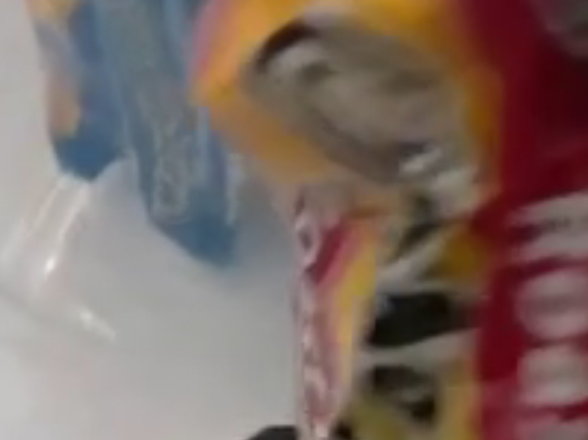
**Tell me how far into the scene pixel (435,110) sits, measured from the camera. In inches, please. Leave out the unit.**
2.5

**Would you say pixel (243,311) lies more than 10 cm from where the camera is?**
yes

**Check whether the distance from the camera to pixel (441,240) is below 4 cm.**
no

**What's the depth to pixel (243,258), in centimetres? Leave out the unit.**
27.7

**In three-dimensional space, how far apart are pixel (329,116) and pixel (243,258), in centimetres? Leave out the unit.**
20.9

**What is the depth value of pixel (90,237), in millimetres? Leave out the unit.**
314

